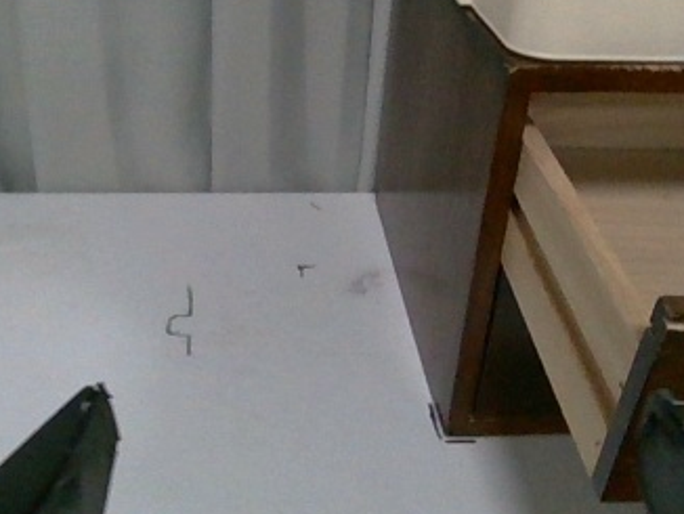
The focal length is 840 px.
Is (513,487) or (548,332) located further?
(513,487)

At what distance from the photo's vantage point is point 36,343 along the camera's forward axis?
0.52 metres

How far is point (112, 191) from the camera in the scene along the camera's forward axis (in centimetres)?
67.3

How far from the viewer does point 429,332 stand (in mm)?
494

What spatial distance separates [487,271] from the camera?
1.322 ft

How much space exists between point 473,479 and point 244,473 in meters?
0.12

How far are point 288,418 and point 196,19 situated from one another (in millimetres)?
303

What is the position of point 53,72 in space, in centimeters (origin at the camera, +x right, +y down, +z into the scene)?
(-21.4, -13.7, 60.0)

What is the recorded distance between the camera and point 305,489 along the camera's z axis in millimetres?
432

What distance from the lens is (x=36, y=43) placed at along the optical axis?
0.58m

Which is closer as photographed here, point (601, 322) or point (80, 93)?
point (601, 322)

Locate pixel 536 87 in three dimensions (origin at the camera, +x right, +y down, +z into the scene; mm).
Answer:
(81, -72, 357)

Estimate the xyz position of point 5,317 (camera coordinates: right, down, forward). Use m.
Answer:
(-0.222, 0.040, 0.538)

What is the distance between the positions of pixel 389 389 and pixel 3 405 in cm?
22.3

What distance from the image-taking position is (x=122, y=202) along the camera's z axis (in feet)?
2.21

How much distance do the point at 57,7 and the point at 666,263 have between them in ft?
1.42

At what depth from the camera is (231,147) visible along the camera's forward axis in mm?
656

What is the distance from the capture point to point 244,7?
0.59 metres

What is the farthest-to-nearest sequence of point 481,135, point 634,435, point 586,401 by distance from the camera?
point 481,135, point 586,401, point 634,435

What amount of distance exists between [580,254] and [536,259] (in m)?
0.06

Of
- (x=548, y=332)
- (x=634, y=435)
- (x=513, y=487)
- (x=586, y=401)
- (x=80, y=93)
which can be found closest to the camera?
(x=634, y=435)

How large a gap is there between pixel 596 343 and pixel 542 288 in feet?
0.20

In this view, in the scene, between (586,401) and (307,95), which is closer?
(586,401)
